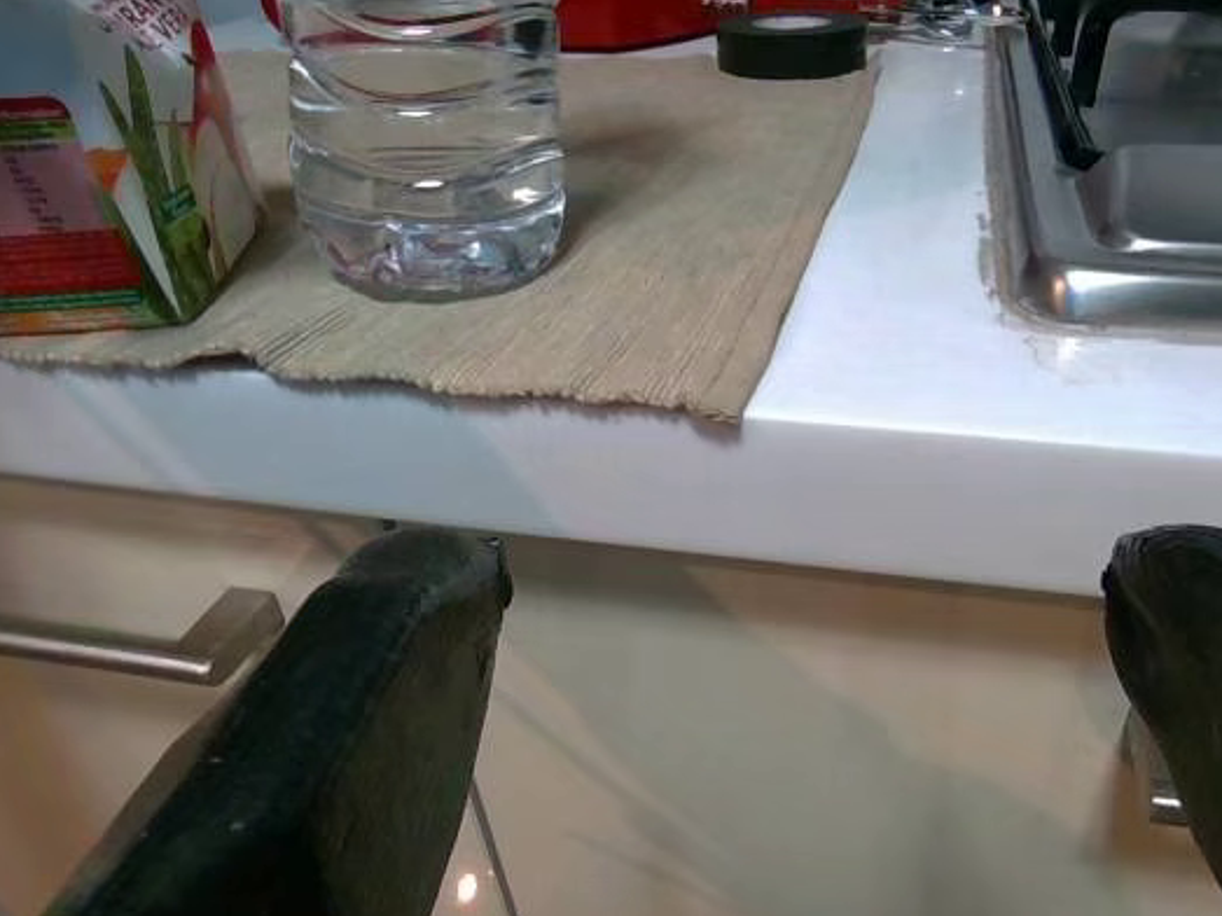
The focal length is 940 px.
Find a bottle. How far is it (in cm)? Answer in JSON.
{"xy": [428, 190], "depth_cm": 21.6}
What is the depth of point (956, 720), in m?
0.231
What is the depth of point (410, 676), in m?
0.070
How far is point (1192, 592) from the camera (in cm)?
8.6
